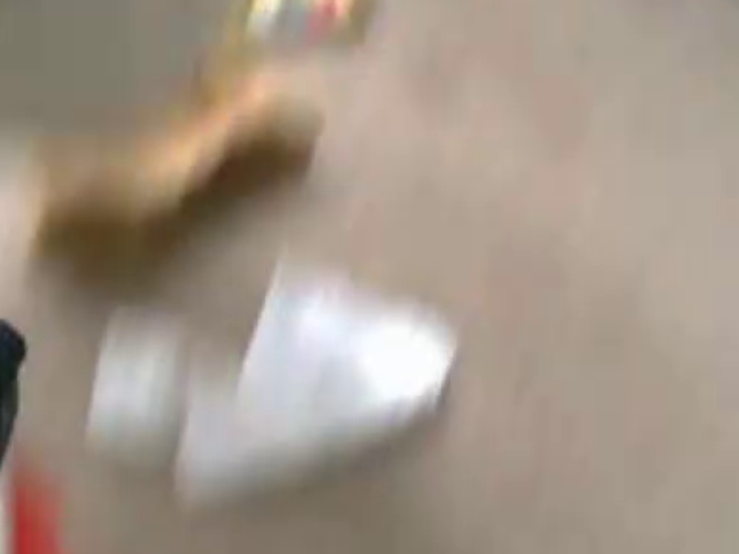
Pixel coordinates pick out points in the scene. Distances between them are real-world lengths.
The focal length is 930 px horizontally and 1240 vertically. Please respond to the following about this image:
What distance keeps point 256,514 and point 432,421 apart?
12.1cm

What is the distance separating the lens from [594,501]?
507 millimetres

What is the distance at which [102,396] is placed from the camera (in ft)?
1.618

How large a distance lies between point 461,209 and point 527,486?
0.234m

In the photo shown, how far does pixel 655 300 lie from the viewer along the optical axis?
2.180 ft

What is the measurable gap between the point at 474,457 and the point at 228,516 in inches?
5.65

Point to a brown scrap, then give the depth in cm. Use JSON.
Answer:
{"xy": [176, 167], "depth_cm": 59.8}

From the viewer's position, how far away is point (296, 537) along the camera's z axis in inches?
17.62

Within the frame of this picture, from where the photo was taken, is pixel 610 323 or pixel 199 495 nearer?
pixel 199 495

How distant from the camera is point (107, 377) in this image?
50.5 centimetres

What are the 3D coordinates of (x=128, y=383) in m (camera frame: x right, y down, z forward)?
(-0.132, 0.044, 0.505)

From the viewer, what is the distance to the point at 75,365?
50.8 cm

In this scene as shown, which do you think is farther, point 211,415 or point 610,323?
point 610,323

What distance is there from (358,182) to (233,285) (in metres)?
0.151

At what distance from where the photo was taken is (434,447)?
0.512m

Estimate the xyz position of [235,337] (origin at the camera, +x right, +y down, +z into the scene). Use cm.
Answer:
(-7.9, 2.8, 55.0)

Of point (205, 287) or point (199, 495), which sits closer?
point (199, 495)

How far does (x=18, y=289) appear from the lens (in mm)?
549
